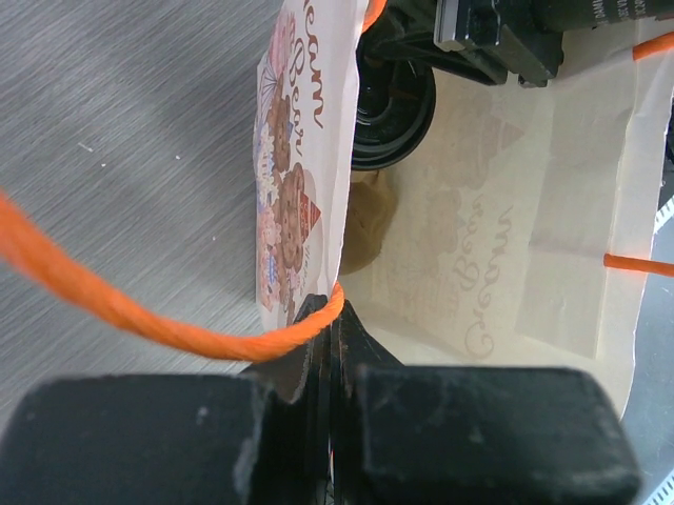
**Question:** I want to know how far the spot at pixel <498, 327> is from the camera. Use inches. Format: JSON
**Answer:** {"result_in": 9.1}

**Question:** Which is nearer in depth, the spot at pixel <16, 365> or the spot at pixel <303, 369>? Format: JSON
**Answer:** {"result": "spot at pixel <303, 369>"}

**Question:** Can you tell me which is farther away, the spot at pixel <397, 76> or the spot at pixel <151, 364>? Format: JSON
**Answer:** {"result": "spot at pixel <151, 364>"}

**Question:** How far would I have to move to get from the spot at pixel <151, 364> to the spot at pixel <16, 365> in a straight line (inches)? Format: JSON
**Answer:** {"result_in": 3.9}

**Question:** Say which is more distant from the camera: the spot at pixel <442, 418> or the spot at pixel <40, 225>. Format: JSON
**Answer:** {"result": "spot at pixel <40, 225>"}

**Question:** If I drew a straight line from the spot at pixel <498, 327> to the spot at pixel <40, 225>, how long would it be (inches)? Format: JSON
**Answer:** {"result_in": 13.3}

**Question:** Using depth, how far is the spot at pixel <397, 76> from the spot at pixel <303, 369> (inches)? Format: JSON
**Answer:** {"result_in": 8.1}

